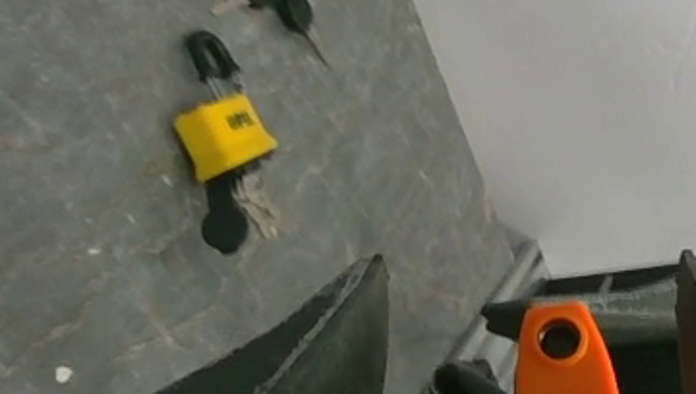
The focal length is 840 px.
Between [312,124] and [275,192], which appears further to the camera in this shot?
[312,124]

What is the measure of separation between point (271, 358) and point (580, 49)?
27.08 inches

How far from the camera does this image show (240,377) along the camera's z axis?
0.097 metres

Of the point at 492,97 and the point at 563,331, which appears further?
the point at 492,97

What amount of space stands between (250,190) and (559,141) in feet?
1.255

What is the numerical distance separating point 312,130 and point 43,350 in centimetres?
24.0

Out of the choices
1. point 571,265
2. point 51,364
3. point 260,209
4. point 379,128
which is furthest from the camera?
point 571,265

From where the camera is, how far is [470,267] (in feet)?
2.301

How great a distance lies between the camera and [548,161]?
78.6cm

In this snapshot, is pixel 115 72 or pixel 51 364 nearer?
pixel 51 364

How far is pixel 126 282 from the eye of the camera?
0.410m

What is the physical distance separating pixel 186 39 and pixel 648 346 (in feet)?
1.068

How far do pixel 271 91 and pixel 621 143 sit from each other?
1.196 feet

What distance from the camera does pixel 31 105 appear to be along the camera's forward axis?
0.395 meters

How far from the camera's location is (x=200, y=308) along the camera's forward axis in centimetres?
44.2

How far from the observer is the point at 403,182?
2.105 ft

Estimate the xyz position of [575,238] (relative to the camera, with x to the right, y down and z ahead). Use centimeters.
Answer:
(22.3, 4.1, 80.1)

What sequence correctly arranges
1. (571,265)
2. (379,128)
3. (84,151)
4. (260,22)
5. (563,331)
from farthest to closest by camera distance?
(571,265) → (379,128) → (260,22) → (84,151) → (563,331)

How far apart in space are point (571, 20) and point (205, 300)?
443 mm

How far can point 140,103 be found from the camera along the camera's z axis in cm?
44.6

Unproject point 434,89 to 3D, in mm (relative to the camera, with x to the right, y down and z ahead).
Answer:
(76, -93, 727)

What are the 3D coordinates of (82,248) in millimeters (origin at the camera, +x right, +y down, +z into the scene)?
(-110, 22, 396)

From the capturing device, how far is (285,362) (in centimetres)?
9.9
